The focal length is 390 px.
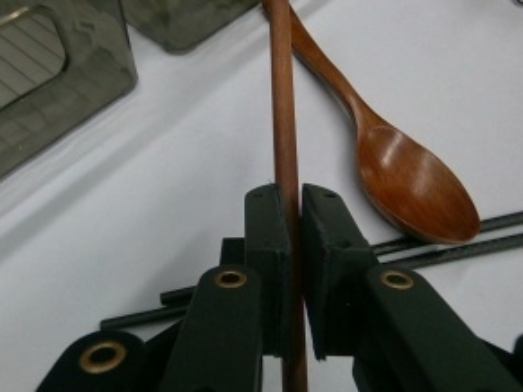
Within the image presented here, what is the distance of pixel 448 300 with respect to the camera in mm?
159

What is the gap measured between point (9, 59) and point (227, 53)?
116mm

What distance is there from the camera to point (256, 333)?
0.06 m

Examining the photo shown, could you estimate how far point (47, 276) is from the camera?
150mm

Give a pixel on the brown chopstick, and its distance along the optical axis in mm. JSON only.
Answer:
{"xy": [283, 112], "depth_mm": 113}

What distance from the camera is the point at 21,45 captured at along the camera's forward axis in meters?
0.21

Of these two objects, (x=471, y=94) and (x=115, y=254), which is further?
(x=471, y=94)

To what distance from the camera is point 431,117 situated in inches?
8.26

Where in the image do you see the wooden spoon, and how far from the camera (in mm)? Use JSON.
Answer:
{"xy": [403, 169], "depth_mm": 178}

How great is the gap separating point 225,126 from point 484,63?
0.17m

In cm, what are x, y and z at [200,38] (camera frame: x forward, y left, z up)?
(21.9, 3.5, 8.9)

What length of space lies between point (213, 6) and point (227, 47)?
0.02 metres

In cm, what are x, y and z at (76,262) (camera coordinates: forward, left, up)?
(15.4, 7.4, -2.6)

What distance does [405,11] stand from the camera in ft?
0.85

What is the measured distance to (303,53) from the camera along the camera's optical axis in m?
0.22

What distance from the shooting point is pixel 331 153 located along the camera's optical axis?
19.2cm

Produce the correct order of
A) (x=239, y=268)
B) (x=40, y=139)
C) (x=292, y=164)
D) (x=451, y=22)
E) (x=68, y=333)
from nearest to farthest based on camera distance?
(x=239, y=268) → (x=292, y=164) → (x=68, y=333) → (x=40, y=139) → (x=451, y=22)

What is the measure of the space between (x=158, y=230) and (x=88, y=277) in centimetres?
3.2

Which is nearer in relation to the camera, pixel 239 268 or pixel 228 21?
pixel 239 268
